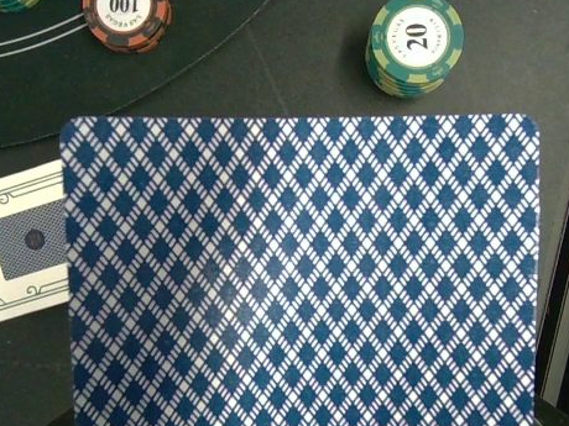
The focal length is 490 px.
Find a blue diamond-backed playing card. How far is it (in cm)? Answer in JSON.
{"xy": [303, 303], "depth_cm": 6.3}
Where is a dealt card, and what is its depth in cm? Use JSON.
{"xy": [9, 215], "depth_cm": 22.4}
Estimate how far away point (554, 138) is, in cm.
23.4
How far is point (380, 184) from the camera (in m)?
0.064
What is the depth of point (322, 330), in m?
0.064
